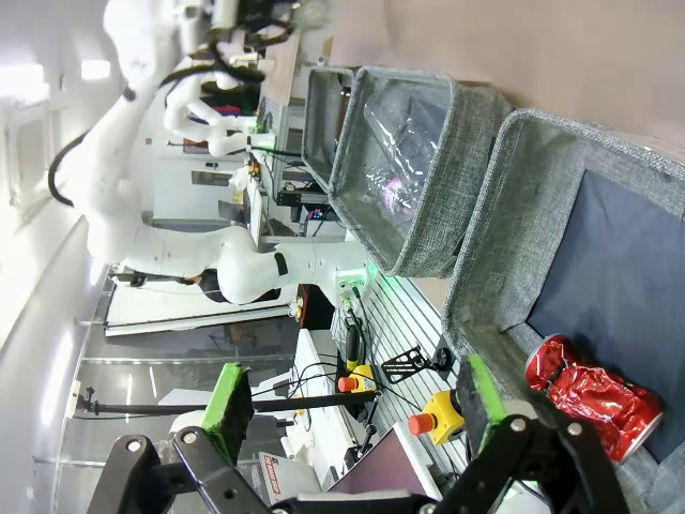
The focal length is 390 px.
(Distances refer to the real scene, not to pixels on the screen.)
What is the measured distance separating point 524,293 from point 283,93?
236.3cm

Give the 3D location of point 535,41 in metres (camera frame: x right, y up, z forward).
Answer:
(0.206, 0.239, 0.332)

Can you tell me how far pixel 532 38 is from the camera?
335 millimetres

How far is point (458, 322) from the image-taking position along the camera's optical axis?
367 mm

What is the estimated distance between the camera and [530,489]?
0.46 m

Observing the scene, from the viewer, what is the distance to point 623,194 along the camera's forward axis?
0.25 metres

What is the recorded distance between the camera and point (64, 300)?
3.01 m

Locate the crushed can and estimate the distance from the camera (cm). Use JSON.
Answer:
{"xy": [591, 395], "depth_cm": 24.0}

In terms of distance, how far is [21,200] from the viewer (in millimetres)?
2254

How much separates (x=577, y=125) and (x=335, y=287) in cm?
86.8

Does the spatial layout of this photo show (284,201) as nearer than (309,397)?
No

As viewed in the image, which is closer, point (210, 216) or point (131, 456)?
point (131, 456)

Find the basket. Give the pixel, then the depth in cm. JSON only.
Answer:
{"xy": [503, 245], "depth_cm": 35.3}

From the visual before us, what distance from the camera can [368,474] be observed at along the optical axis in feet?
2.65

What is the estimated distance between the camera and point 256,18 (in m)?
0.49

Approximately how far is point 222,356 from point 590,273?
3.85 m

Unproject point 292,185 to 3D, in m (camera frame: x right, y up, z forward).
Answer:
(-0.350, 0.542, 2.628)

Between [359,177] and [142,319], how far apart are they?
325.3cm

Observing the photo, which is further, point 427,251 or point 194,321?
point 194,321
